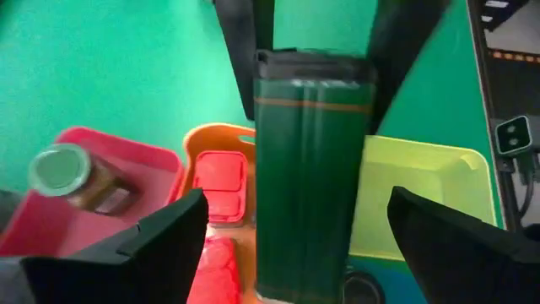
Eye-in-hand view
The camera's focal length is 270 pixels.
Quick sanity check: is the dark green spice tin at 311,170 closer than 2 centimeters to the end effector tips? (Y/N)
N.
